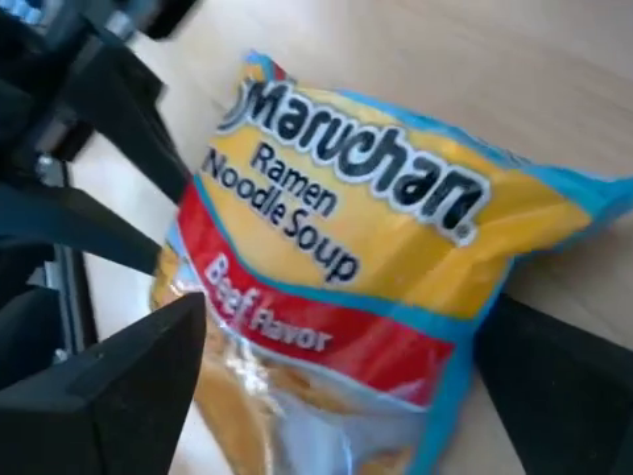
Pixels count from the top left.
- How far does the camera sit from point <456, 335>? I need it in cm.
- around 8.8 cm
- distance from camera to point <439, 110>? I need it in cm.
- around 13.3 cm
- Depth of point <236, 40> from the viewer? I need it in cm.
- around 22.8 cm
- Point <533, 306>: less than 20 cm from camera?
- yes
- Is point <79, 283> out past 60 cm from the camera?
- no
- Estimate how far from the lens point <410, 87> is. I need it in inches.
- around 5.6 in
